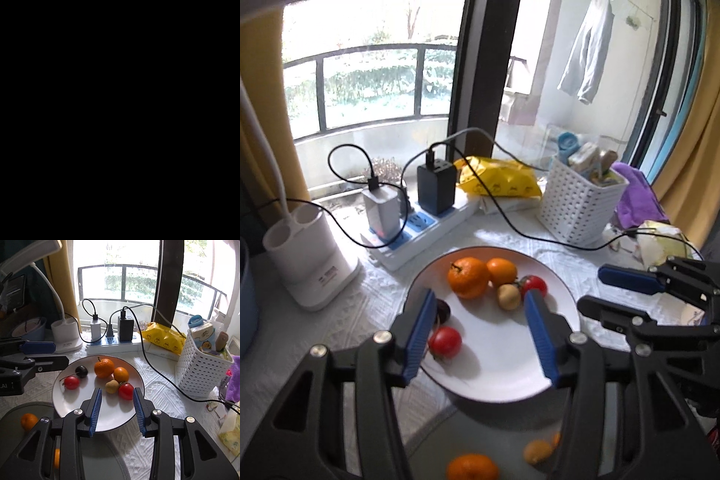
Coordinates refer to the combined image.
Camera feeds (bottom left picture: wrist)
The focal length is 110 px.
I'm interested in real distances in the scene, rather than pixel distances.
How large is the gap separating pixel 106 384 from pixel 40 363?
136 mm

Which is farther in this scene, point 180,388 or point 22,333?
point 22,333

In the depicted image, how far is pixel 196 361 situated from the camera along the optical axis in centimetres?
16.5

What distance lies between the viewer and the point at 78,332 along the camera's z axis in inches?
13.78

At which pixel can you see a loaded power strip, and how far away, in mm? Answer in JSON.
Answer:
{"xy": [113, 348], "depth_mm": 311}

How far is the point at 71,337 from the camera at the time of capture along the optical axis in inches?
13.34

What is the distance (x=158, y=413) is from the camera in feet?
0.246

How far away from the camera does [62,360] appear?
0.120 metres

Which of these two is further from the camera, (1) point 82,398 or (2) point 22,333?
(2) point 22,333

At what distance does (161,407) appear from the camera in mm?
199

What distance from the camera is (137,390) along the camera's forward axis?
11.2 centimetres

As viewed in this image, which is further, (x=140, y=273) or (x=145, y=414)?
(x=140, y=273)

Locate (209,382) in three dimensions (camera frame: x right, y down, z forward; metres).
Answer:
(0.185, 0.047, 0.178)

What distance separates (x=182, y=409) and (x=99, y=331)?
27.6 centimetres

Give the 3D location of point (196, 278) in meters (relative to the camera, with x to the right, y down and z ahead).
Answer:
(1.164, -1.217, 1.086)

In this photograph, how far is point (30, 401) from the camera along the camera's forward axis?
185 mm

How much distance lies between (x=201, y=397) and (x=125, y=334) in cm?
25.6

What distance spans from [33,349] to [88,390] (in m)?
0.134

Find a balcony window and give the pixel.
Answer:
(122, 282)
